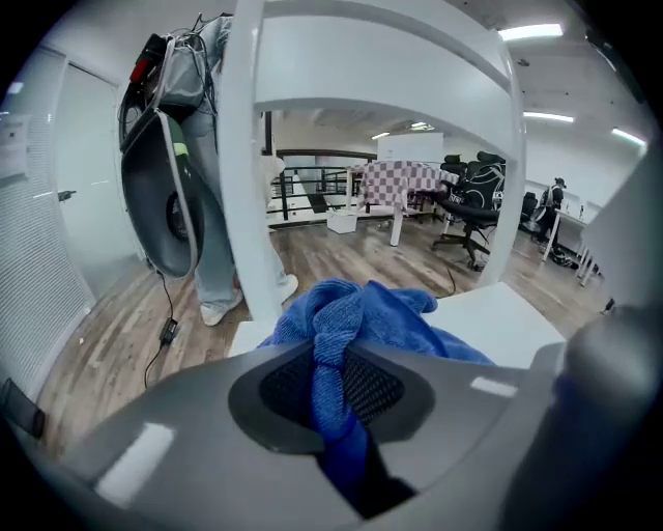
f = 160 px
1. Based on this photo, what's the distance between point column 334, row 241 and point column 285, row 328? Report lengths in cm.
Approx. 144.9 centimeters.
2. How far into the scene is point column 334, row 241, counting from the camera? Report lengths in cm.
Approx. 152.8 centimeters.
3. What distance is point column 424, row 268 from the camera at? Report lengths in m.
Approx. 1.049 meters.
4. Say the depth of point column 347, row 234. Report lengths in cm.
Approx. 169.2 centimeters.
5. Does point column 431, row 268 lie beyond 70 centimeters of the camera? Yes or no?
Yes.
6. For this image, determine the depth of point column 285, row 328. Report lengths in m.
Approx. 0.105 meters.
